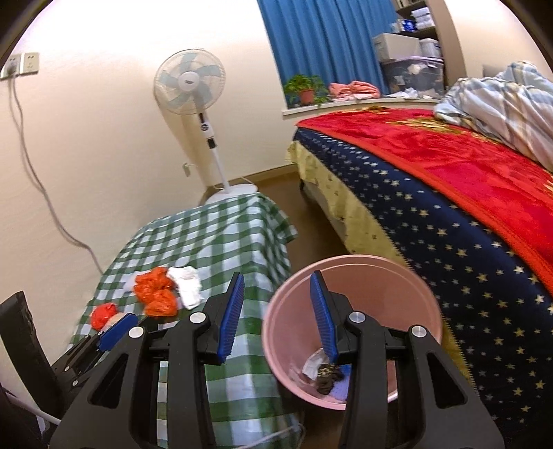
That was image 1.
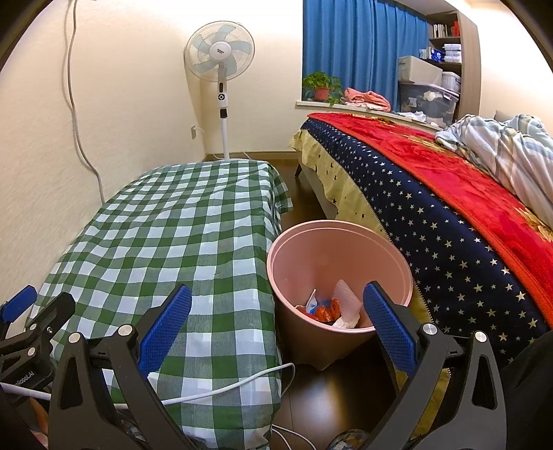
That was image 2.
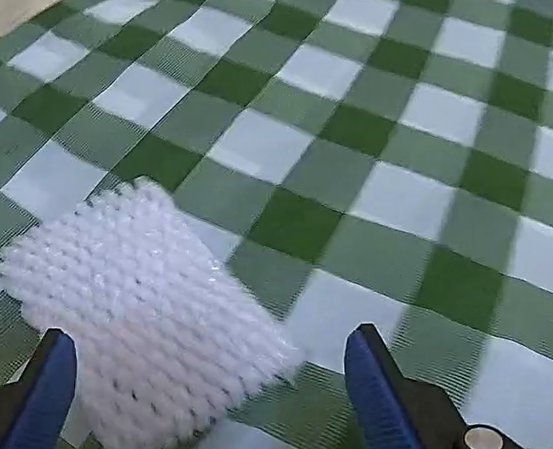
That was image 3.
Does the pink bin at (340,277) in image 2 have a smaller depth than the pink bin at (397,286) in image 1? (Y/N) N
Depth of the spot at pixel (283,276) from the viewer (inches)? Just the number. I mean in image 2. 15.5
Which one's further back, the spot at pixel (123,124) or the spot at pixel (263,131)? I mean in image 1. spot at pixel (263,131)
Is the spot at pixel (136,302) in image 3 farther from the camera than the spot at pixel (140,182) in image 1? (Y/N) N
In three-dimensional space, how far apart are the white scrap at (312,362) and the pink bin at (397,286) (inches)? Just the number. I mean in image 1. 9.4
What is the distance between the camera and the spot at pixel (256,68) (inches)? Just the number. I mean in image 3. 9.3
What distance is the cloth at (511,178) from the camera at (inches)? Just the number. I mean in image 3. 7.7
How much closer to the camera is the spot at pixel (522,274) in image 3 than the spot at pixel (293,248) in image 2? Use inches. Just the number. 9.4
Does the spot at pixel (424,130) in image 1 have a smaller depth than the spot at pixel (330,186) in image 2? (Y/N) Y
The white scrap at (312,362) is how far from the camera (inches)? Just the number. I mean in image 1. 15.0
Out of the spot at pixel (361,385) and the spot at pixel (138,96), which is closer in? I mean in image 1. spot at pixel (361,385)
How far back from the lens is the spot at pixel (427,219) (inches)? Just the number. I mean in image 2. 10.7
